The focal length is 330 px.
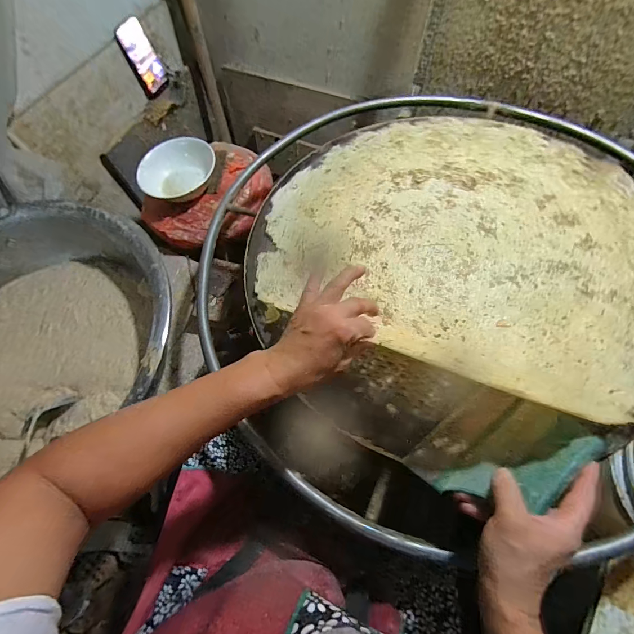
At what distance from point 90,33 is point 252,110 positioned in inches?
17.79

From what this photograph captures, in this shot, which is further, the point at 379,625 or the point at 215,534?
the point at 215,534

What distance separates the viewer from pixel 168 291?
0.567 m

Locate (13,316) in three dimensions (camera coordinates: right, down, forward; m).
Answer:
(-0.650, -0.002, 0.697)

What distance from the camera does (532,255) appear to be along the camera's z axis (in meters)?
0.512

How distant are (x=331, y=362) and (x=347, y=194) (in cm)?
37.9

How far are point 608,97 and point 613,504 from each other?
789 millimetres

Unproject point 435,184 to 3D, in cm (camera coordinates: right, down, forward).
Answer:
(20.6, -23.1, 58.7)

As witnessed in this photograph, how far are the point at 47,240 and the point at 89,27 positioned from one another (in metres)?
0.493

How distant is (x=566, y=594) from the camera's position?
54.7cm

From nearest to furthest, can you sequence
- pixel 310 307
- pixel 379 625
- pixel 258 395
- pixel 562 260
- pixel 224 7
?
pixel 258 395, pixel 310 307, pixel 379 625, pixel 562 260, pixel 224 7

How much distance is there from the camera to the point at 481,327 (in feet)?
1.528

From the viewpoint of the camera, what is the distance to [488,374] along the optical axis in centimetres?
40.2

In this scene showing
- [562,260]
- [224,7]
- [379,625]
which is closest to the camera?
[379,625]

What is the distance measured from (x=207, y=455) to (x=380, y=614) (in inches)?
13.22

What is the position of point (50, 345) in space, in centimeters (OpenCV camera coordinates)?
(-54.4, 5.8, 66.7)

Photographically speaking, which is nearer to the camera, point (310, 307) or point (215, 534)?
point (310, 307)

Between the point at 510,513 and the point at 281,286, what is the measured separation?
38.6 cm

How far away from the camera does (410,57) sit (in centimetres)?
76.8

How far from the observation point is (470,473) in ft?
1.177

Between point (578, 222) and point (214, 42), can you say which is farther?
point (214, 42)

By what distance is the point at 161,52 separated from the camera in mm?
916

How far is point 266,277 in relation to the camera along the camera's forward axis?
1.737 ft
